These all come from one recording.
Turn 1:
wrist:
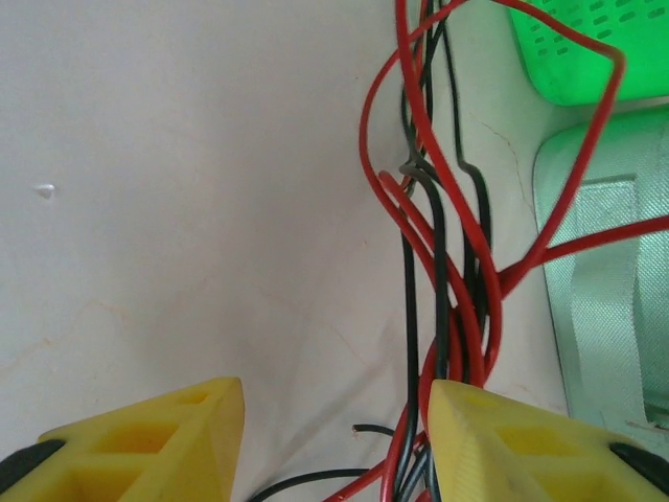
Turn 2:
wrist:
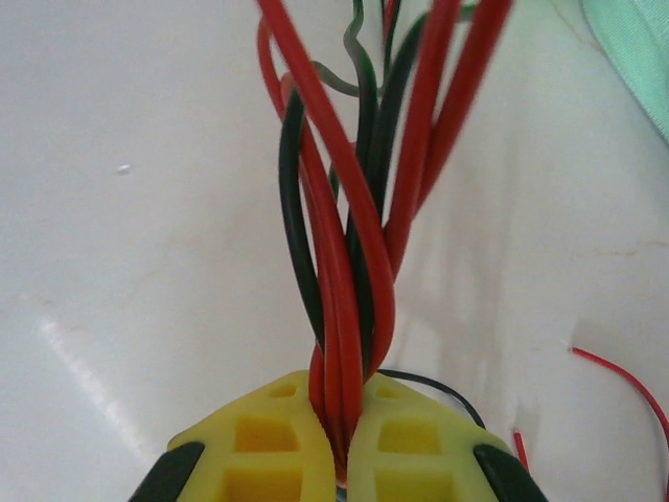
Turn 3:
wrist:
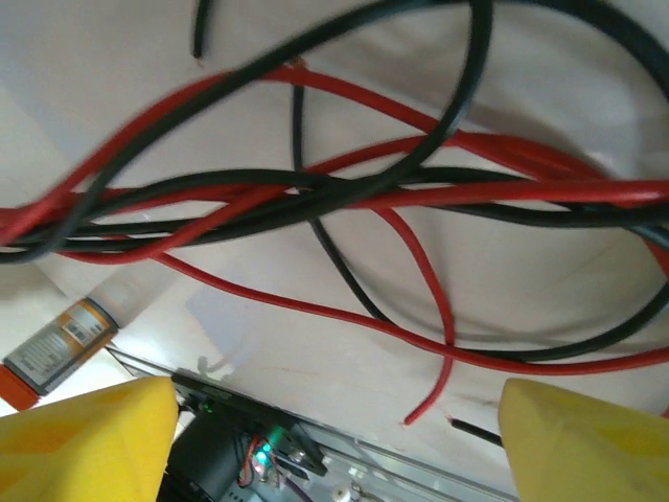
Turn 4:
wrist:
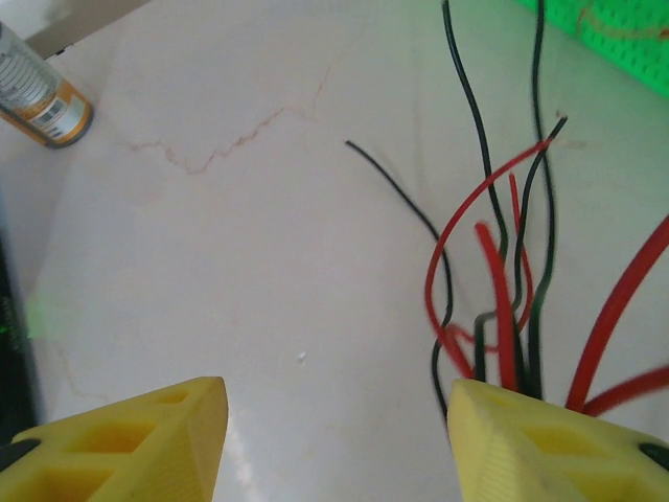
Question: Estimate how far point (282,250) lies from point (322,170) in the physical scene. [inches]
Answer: I get 2.4 inches.

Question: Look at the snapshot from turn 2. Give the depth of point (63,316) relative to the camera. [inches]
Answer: 7.0 inches or so.

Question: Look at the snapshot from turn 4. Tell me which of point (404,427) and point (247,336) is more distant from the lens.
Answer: Point (247,336) is the farther one.

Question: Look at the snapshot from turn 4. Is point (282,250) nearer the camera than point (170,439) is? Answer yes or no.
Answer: no

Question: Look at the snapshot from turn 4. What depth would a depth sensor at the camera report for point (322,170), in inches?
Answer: Point (322,170) sits about 11.1 inches away.

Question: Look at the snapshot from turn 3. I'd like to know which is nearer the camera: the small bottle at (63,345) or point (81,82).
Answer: That's point (81,82).

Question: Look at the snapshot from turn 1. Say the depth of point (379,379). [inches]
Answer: 8.1 inches.

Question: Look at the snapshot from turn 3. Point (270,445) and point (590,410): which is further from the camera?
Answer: The farther one is point (270,445).

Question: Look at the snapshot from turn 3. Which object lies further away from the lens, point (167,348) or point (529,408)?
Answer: My answer is point (167,348).

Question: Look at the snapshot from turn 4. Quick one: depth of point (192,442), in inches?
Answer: 2.9 inches or so.

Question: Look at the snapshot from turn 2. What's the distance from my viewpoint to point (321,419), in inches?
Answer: Close to 2.9 inches.

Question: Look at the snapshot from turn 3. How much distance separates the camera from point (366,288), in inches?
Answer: Estimated at 5.6 inches.

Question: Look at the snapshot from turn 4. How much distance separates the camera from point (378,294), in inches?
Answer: Estimated at 9.6 inches.

